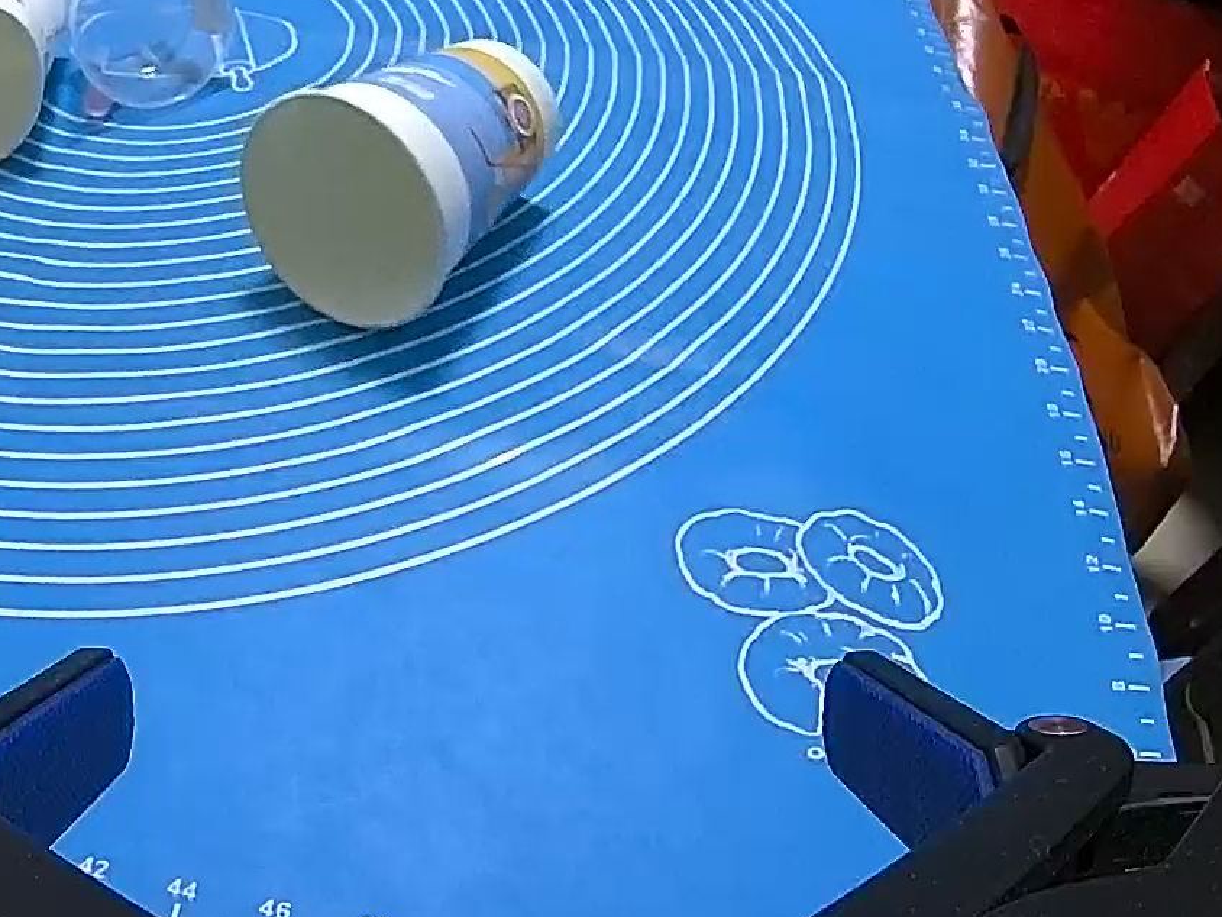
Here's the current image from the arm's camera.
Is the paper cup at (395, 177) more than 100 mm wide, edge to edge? No
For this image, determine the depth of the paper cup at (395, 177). Looks like 26.5 cm.
